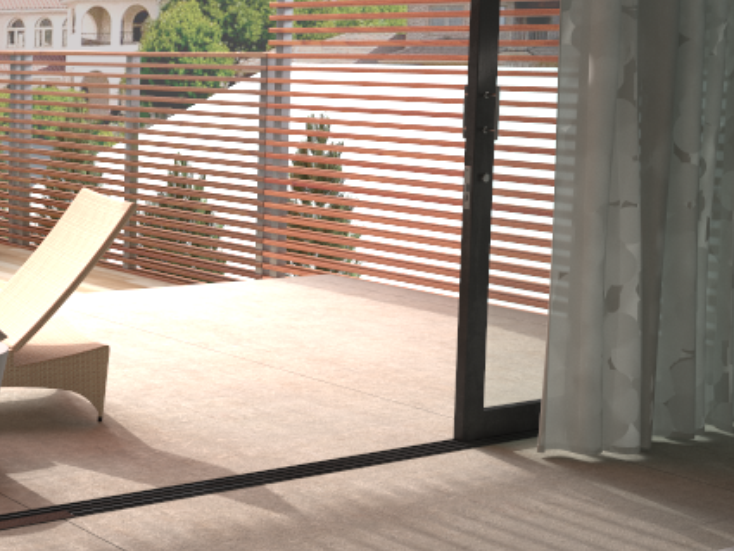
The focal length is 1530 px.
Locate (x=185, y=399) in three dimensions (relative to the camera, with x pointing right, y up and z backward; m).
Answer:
(-0.73, -0.50, -6.14)

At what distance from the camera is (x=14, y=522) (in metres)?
4.34

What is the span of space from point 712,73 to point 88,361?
2.49 meters

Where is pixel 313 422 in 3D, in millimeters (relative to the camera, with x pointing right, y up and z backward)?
(-208, -559, -5861)

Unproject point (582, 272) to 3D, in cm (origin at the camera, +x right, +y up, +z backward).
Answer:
(73, 1, -534)

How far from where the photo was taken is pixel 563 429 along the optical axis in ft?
17.9

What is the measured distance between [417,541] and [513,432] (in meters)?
1.42

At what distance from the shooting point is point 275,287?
9366 mm

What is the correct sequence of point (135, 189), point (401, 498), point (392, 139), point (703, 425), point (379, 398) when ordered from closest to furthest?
point (401, 498)
point (703, 425)
point (379, 398)
point (392, 139)
point (135, 189)

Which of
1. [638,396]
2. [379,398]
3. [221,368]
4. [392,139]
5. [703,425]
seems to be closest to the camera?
[638,396]

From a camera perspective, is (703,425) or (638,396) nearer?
(638,396)

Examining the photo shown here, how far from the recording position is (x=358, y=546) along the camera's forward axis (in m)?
4.31

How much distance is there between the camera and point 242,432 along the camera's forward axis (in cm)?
564

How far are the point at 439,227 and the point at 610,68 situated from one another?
4077 millimetres

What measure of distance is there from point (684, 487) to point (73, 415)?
7.35 feet

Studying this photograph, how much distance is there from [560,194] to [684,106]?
59 centimetres

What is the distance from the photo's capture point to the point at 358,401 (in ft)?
20.5

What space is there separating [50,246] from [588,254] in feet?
7.12

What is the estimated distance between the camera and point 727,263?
582cm

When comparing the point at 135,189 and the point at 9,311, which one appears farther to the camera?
the point at 135,189

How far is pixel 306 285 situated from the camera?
9.49m

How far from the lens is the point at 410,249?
955 centimetres

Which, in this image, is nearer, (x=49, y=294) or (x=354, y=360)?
(x=49, y=294)
